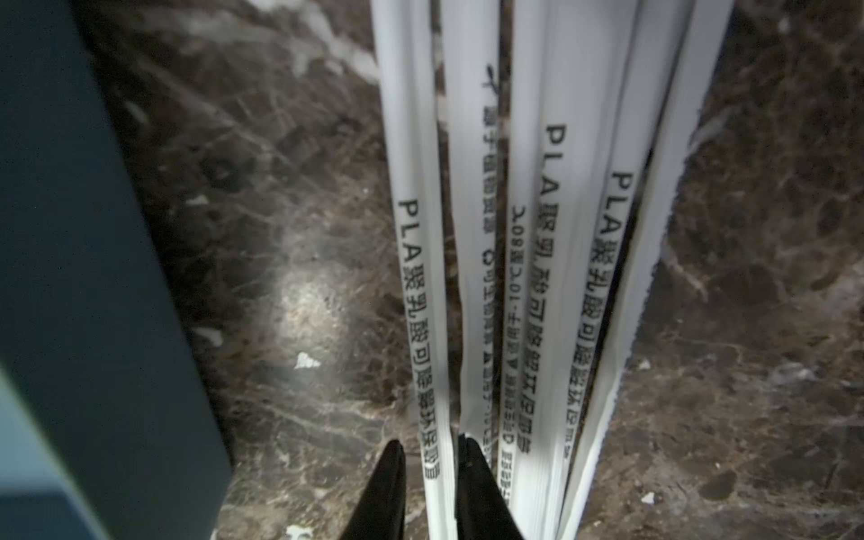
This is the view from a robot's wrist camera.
Operator: how far sideways is the marble at (244, 107) from the tool tip
Robot: left by 42 millimeters
Operator: Along the approach axis only, how far from the fingertips to the marble at (244, 107)?
Robot: approximately 15 millimeters
